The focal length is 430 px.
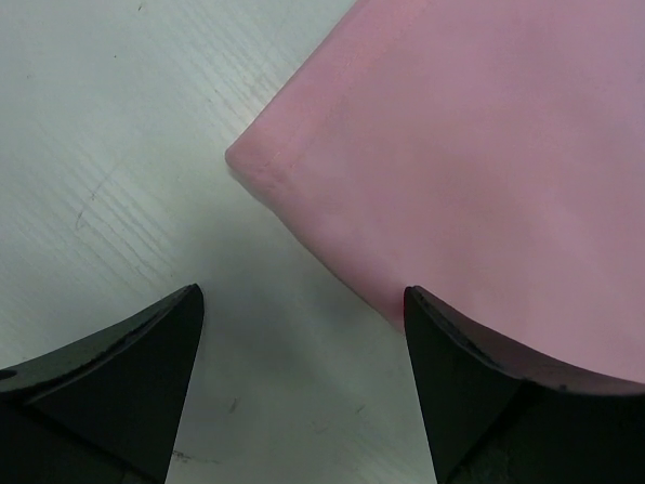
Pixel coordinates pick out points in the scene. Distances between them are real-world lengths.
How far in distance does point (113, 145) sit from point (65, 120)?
1.7cm

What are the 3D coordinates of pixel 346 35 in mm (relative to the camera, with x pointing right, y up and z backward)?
(9, 74, -152)

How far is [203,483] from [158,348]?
81 mm

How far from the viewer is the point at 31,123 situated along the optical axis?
0.463ft

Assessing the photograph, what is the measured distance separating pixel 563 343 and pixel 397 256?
7.9 centimetres

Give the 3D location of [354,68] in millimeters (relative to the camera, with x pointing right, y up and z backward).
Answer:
(12, 62, -154)

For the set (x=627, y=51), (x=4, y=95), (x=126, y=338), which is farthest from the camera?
(x=627, y=51)

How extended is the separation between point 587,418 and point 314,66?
13.7 centimetres

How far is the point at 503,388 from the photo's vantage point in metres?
0.070

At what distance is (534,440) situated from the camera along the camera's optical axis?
0.060m

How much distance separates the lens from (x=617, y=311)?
0.571ft

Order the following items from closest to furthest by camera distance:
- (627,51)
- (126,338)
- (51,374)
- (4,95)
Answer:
(51,374) < (126,338) < (4,95) < (627,51)

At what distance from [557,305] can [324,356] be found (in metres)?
0.096

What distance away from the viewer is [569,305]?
0.562 feet

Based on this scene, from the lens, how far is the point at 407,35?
0.509 feet

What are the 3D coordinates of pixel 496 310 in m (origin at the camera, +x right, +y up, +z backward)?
(0.068, -0.027, -0.167)

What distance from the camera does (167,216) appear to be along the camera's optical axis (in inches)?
5.86

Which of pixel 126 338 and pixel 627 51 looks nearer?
pixel 126 338

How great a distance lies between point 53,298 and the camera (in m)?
0.146

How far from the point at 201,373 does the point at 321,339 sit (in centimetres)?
4.6

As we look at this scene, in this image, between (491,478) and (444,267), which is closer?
(491,478)

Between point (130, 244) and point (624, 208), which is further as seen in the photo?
point (624, 208)

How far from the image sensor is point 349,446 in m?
0.163
